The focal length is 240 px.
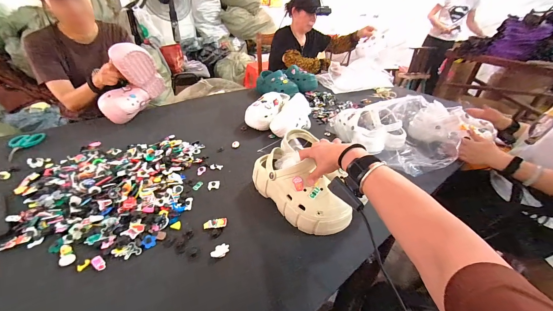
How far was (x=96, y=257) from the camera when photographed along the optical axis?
0.454m

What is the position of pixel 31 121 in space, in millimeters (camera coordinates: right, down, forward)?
(-1822, -254, 1803)

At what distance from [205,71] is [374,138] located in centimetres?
225.5

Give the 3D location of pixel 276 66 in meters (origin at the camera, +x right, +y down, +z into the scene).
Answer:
(0.003, -0.605, 1.651)

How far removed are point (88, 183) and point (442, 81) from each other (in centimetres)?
287.3

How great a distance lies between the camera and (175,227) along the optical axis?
527 millimetres

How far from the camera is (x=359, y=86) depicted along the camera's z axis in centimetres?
142.8

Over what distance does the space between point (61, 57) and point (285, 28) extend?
3.770 ft

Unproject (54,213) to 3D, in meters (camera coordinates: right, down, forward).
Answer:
(-0.474, 0.125, 0.519)

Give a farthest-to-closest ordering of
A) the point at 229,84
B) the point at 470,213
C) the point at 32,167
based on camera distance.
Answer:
the point at 229,84
the point at 470,213
the point at 32,167

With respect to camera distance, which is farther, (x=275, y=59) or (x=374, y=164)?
(x=275, y=59)

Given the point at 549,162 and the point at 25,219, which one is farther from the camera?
the point at 549,162

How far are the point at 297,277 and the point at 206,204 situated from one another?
0.265m

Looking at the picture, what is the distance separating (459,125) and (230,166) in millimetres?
788

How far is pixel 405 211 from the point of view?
0.340 meters

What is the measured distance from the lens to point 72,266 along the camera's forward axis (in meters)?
0.448

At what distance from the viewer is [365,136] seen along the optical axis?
0.780m

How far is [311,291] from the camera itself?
490mm

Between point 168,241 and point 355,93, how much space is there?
1.150 metres

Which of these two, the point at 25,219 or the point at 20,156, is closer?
the point at 25,219

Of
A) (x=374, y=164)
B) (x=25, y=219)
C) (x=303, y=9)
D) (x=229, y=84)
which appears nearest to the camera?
(x=374, y=164)

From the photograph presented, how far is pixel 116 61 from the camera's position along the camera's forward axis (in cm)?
77.9

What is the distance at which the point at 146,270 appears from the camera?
17.53 inches
